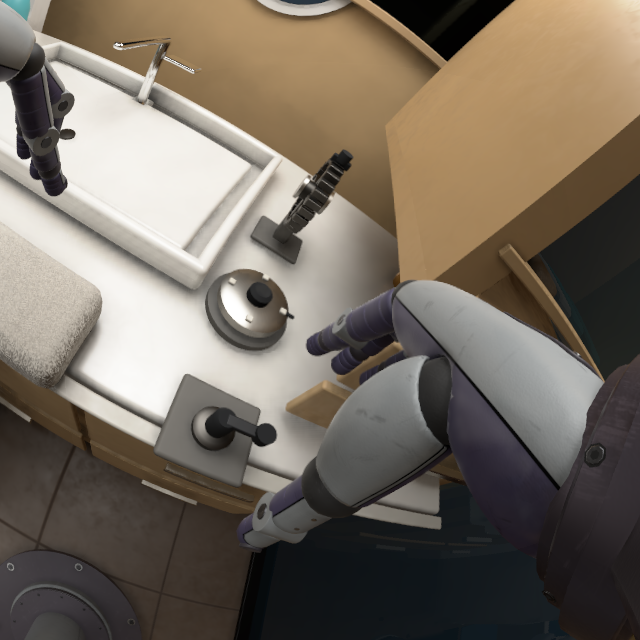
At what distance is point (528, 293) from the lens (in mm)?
558

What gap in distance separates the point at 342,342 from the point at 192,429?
24.1 cm

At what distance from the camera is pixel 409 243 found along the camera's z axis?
1.023 feet

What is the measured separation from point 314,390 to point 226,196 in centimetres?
42.6

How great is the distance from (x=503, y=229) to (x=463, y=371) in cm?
18.2

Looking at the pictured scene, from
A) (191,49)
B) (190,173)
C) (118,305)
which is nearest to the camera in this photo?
(118,305)

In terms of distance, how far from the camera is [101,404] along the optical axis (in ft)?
0.977

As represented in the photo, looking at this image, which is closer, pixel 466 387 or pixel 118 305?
pixel 466 387

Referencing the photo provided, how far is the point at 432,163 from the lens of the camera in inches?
14.12

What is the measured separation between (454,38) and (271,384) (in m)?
1.105

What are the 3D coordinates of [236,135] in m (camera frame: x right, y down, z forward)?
(-0.197, -0.435, 0.673)

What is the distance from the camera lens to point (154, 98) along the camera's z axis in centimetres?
60.3

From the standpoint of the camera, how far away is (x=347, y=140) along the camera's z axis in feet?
3.493

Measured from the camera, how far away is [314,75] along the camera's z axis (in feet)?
2.947

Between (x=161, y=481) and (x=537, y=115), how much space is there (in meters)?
1.086

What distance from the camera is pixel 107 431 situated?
1.653ft

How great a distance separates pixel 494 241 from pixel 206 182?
21.16 inches

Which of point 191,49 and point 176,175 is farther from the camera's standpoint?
point 191,49

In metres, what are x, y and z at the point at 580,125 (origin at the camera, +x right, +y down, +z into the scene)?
(0.196, -0.146, 0.160)

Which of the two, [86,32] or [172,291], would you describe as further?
[86,32]

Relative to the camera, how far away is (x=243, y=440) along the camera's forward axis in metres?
0.370

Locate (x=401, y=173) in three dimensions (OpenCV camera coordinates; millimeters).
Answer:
(118, -212, 434)

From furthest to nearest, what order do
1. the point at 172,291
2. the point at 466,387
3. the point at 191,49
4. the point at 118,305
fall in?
the point at 191,49
the point at 172,291
the point at 118,305
the point at 466,387
